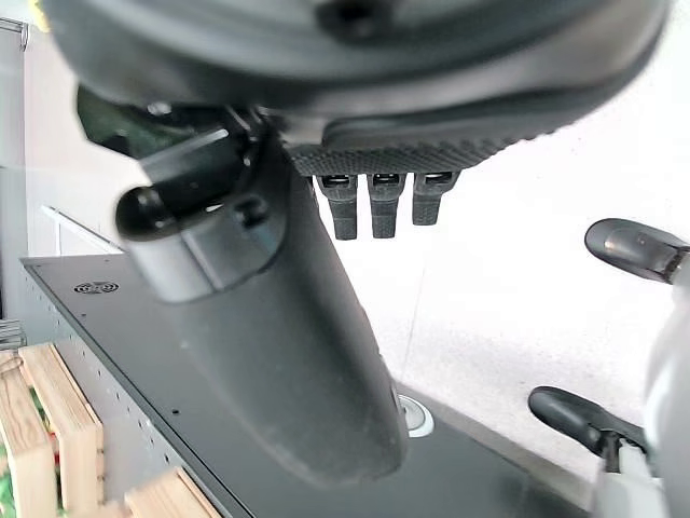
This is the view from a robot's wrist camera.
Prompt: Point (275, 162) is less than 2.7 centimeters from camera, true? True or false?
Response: false

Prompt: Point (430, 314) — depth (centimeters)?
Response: around 62.5 centimeters

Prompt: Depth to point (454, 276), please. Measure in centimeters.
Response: around 59.1 centimeters

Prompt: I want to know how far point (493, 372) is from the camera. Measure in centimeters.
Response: around 56.9 centimeters

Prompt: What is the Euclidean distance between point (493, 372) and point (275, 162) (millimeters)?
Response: around 620 millimeters

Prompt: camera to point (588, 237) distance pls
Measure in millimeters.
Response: around 464 millimeters

